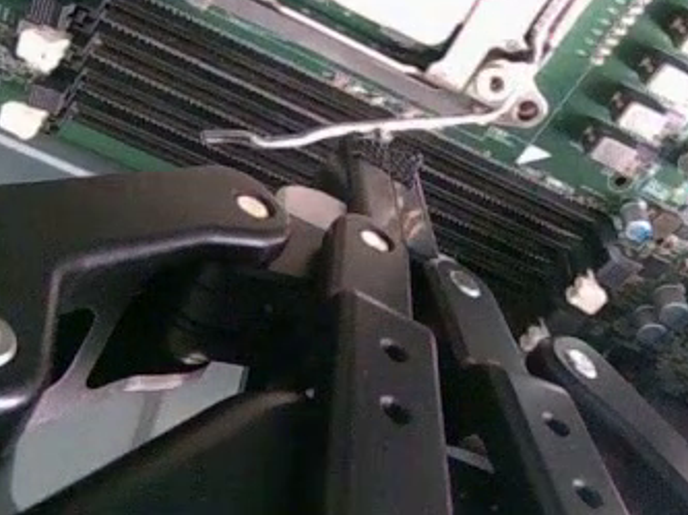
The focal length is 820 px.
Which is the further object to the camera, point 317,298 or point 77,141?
point 77,141

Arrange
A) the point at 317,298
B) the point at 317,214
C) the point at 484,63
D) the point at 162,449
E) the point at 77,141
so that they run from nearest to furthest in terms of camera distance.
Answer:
1. the point at 162,449
2. the point at 317,298
3. the point at 317,214
4. the point at 484,63
5. the point at 77,141

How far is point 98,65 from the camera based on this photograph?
188 mm

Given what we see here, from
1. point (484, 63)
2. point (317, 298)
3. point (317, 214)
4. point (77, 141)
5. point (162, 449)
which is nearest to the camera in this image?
point (162, 449)

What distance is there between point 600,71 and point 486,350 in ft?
0.33

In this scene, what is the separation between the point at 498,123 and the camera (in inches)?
7.70

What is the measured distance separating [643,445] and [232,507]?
0.06 m

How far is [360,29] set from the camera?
17.9 centimetres

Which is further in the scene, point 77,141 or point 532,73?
point 77,141

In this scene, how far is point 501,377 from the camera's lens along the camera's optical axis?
0.10 meters

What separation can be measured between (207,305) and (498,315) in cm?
4.4

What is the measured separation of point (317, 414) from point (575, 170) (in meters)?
0.14

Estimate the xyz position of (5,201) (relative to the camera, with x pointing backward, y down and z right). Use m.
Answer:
(-0.088, -0.006, -0.037)

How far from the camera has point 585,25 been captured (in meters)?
0.18

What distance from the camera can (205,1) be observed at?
0.18 m

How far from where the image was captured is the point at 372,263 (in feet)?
0.37

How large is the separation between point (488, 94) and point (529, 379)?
0.10 meters

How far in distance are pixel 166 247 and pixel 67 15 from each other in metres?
0.09

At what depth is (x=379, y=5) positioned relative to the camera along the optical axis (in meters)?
0.17

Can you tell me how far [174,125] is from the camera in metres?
0.20

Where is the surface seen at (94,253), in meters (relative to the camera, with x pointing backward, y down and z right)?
(-0.088, 0.000, -0.027)

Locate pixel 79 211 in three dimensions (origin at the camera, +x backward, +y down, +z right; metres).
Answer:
(-0.092, -0.005, -0.030)

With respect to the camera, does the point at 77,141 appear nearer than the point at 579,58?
No
